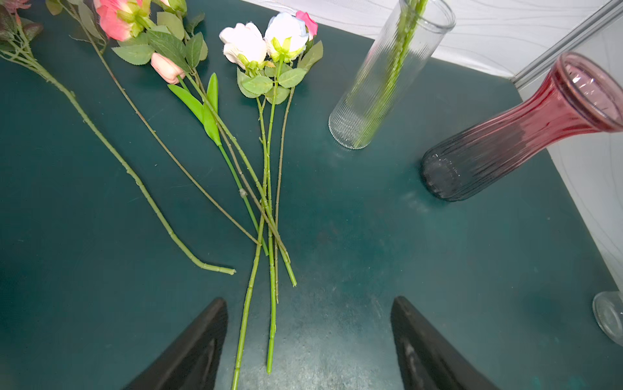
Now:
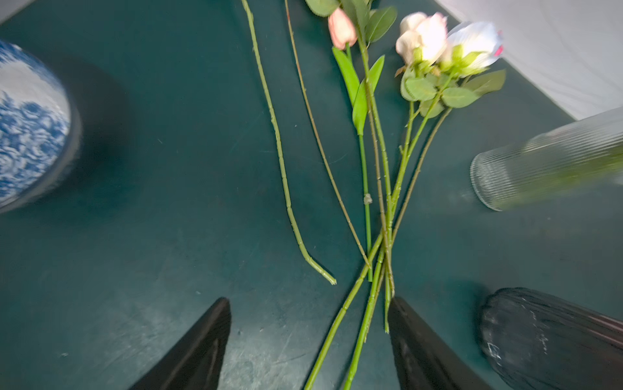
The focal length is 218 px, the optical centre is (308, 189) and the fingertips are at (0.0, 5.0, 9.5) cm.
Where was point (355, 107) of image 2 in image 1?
[205, 124]
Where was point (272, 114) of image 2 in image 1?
[127, 166]
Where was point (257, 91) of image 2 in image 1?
[106, 153]
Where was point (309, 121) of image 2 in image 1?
[168, 155]
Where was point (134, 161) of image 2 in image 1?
out of view
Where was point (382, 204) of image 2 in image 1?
[252, 191]
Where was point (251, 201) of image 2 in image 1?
[134, 246]
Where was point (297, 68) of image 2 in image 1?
[139, 116]
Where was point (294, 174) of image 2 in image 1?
[168, 205]
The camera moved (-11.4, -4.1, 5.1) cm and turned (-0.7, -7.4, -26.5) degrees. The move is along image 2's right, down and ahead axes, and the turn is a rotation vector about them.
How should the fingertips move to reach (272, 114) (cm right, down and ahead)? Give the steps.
In image 1: (127, 166)
Lens distortion: small
Corrected for the turn = (127, 166) rotated by (0.7, 7.4, 26.5) degrees = (195, 99)
Disparity in x = 195 - 272 = -77 px
Pixels from centre = 195 - 308 = -113 px
Depth = (focal length * move right - pixels from centre * move ahead) / disparity = (218 * (-11.4) - (-113) * 5.1) / (-77) = (-2485.2 - (-576.3)) / (-77) = -1908.9 / (-77) = 24.8 cm
Right of the camera ≈ -4.0 cm
Down from the camera ≈ -7.9 cm
From the fingertips = (right, down, depth) - fingertips = (-4.0, -7.9, 24.8) - (0.0, 5.0, 9.5) = (-4.0, -12.9, 15.3) cm
Would closing now pinch that exact spot? no
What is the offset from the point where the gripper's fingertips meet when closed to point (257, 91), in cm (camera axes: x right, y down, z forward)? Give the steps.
In image 1: (106, 153)
Lens distortion: small
Corrected for the turn = (106, 153) rotated by (0.7, 7.4, 26.5) degrees = (185, 81)
Disparity in x = 185 - 257 = -72 px
Pixels from centre = 185 - 308 = -123 px
Depth = (focal length * move right - pixels from centre * move ahead) / disparity = (218 * (-11.4) - (-123) * 5.1) / (-72) = (-2485.2 - (-627.3)) / (-72) = -1857.9 / (-72) = 25.8 cm
Right of the camera ≈ -6.0 cm
Down from the camera ≈ -10.9 cm
From the fingertips = (right, down, depth) - fingertips = (-6.0, -10.9, 25.8) - (0.0, 5.0, 9.5) = (-6.0, -15.9, 16.3) cm
Would closing now pinch that exact spot? no
